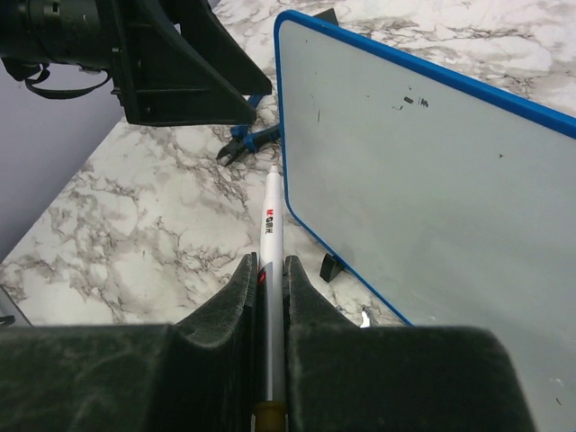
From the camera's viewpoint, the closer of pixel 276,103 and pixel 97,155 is pixel 276,103.
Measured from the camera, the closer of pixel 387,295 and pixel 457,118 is pixel 457,118.
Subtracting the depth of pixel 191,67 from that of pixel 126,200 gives 31.3 centimetres.
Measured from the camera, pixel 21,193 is 60.7 centimetres away.
